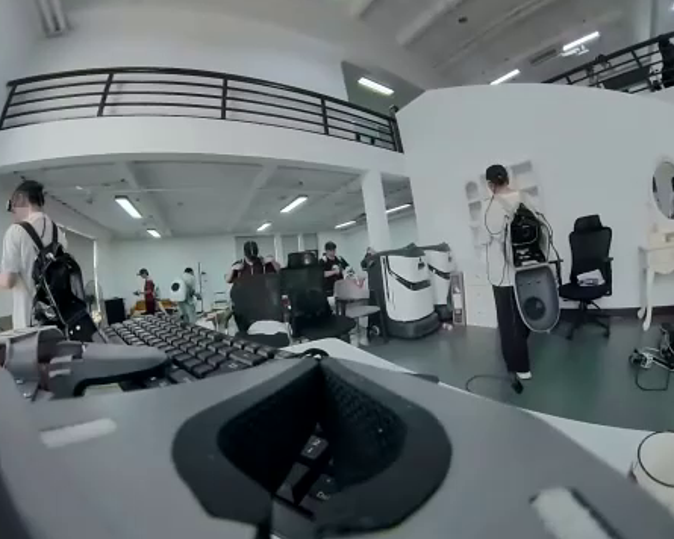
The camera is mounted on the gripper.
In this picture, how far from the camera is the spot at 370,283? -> ~2840 mm
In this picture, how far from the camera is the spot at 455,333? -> ~2442 mm
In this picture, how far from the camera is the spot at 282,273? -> ~2219 mm
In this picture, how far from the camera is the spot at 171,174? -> ~2621 mm
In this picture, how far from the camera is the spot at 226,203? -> ~4122 mm
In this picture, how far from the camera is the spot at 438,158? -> ~3068 mm
